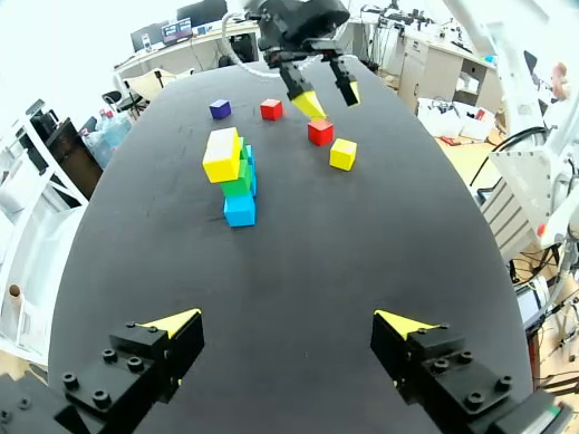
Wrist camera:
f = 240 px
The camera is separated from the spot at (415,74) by 154.2 centimeters.
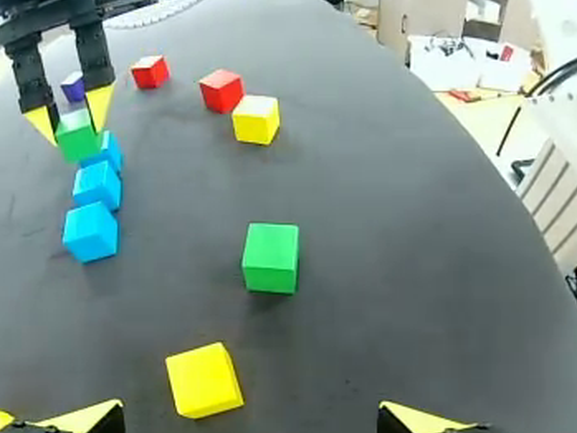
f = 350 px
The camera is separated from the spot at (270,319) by 19.9 centimeters.
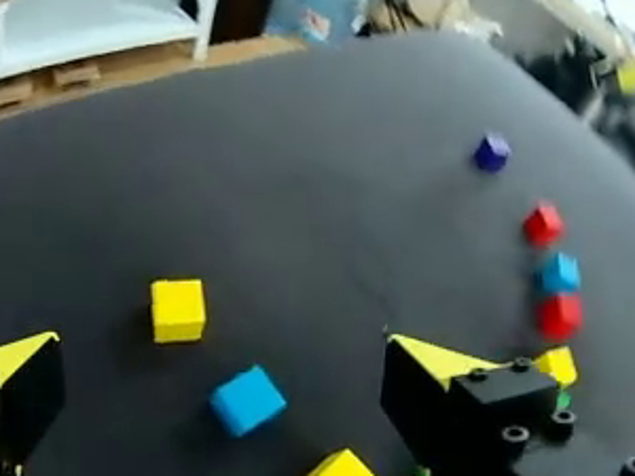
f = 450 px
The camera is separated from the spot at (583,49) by 200.9 centimeters.
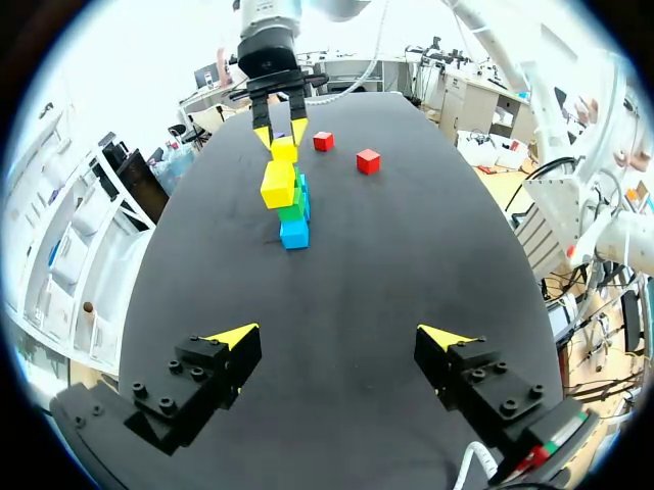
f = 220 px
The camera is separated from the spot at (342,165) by 38.0 centimeters.
